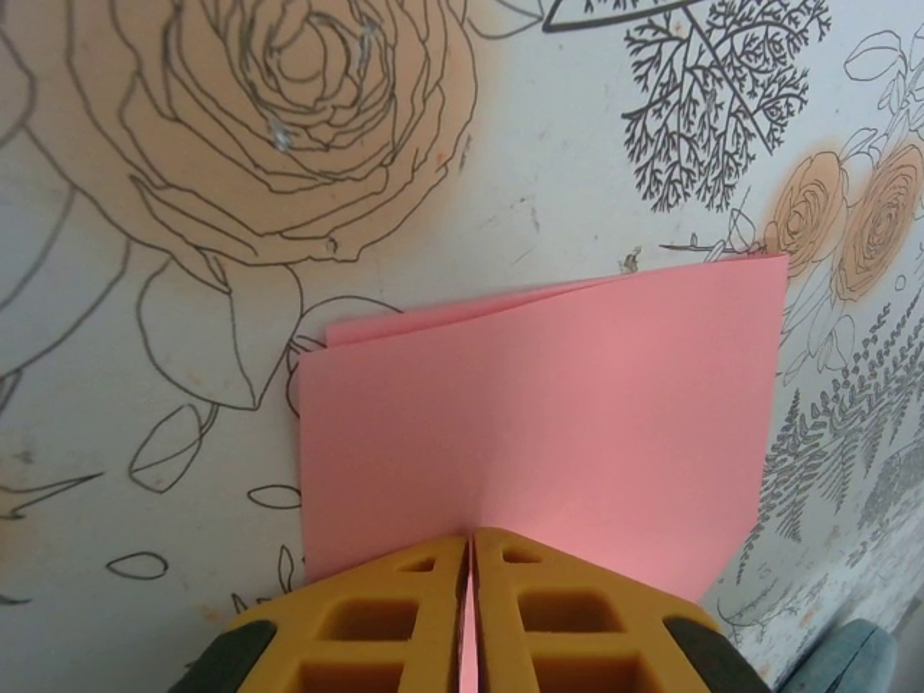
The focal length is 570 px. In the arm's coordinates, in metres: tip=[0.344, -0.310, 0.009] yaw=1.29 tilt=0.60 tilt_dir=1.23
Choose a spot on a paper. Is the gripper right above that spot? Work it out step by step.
Paper: at (588, 419)
Spot straight below the gripper: (465, 556)
Error right in the picture ≈ 0.025 m
Error up in the picture ≈ 0.019 m
Picture right, in the arm's axes = (cos(yaw), sin(yaw)) = (cos(1.29), sin(1.29)) = (0.277, 0.961)
Picture up, in the arm's axes = (-sin(yaw), cos(yaw)) = (-0.961, 0.277)
Move = error right × picture right + error up × picture up = 0.025 × (0.277, 0.961) + 0.019 × (-0.961, 0.277) = (-0.011, 0.029) m
Goal = tip + move = (0.344, -0.310) + (-0.011, 0.029) = (0.333, -0.281) m
Distance to move = √((-0.011)² + 0.029²) = 0.031 m
Lined up (within 0.02 m)? 0.031 ≥ 0.02, so no
